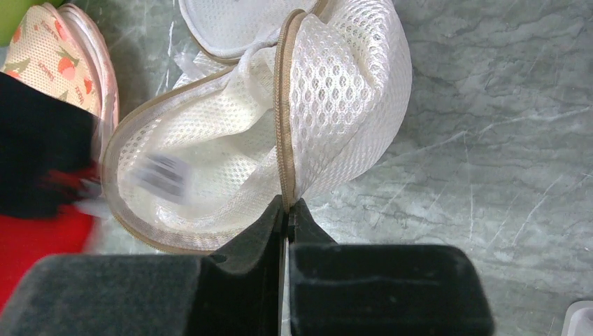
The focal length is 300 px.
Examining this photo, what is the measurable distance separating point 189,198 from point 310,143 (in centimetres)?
9.6

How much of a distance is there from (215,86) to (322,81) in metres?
0.085

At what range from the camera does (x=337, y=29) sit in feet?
0.516

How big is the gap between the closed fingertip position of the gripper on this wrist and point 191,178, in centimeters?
7.6

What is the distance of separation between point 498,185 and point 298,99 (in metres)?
0.142

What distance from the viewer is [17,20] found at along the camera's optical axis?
0.311 meters

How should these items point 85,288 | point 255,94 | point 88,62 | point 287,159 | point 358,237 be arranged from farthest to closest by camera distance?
point 88,62, point 358,237, point 255,94, point 287,159, point 85,288

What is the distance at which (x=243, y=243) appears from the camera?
0.089m

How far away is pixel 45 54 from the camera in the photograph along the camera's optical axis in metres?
0.307

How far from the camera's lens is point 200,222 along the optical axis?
17.8 centimetres

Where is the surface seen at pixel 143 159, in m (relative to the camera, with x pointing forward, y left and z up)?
(0.188, 0.099, 0.004)

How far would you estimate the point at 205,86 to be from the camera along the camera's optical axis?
0.609ft

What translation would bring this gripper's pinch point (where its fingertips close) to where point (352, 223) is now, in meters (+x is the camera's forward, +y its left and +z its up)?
(0.077, -0.043, -0.024)

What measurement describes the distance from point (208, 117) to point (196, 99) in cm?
1.4

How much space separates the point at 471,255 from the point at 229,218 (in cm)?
15.6

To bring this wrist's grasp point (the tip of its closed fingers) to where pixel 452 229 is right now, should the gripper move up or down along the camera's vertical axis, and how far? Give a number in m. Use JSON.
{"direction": "down", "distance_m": 0.023}

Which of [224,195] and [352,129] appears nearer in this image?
[352,129]

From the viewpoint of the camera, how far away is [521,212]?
0.182m

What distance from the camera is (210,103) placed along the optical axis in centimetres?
18.3

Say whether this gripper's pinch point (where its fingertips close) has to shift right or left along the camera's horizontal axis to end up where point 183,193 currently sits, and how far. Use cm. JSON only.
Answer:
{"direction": "left", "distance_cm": 6.7}

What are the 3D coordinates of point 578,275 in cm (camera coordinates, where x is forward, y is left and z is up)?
(17.4, -16.0, -6.3)

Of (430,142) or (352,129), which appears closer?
(352,129)

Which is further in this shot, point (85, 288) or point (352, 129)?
point (352, 129)

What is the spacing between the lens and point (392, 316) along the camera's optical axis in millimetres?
30

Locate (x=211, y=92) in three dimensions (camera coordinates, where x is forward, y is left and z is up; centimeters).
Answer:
(18.4, 5.5, 4.5)

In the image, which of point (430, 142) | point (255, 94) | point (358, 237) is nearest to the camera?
point (255, 94)

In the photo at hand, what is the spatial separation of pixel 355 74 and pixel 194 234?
0.415 ft
